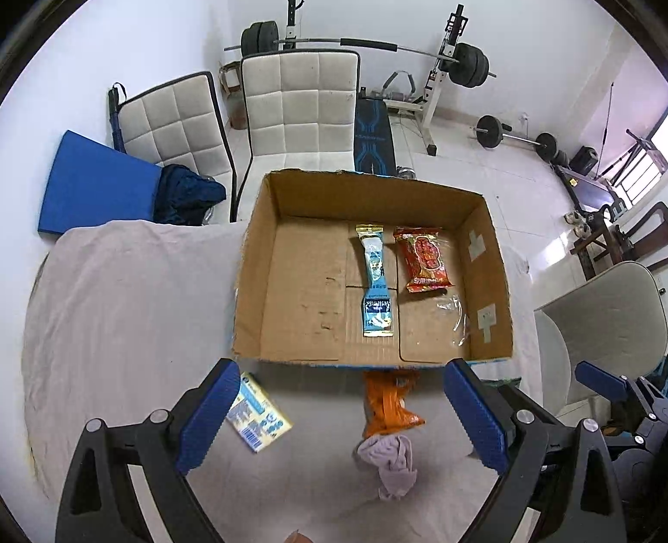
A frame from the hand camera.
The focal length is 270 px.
[request] Determine the distance from point (489, 462) to the open cardboard box @ (252, 267). Roughly is fine.
[reply] Estimated: 0.31 m.
[request] Looking at this photo, what's the depth of the yellow-blue packet @ (258, 419)? Roughly is fine.
[reply] Estimated at 0.28 m.
[request] What distance is the red packet @ (425, 259) from the camera at? Roughly is fine.
[reply] Depth: 0.38 m.
[request] Based on this photo, what's the distance between the orange packet @ (388, 404) and point (311, 444)? Roughly is fine.
[reply] About 0.12 m, straight-line.
